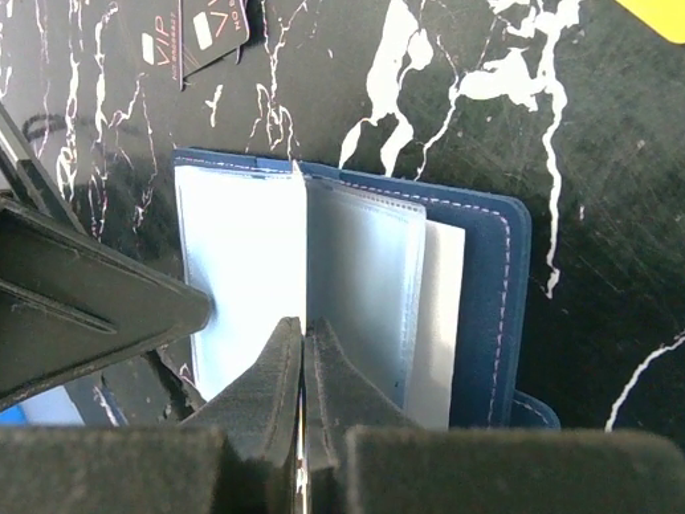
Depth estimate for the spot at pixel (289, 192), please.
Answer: About 0.161 meters.
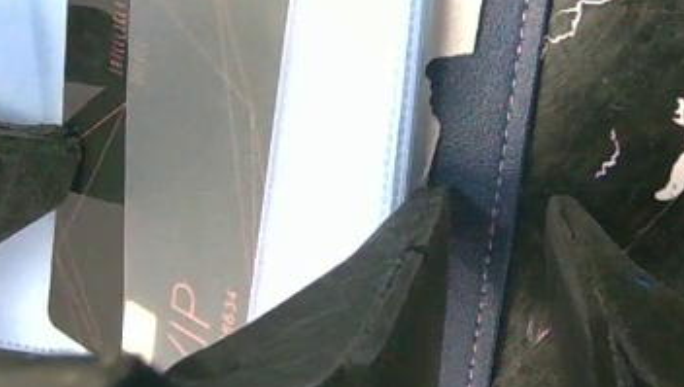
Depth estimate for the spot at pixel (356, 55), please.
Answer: About 0.142 meters.
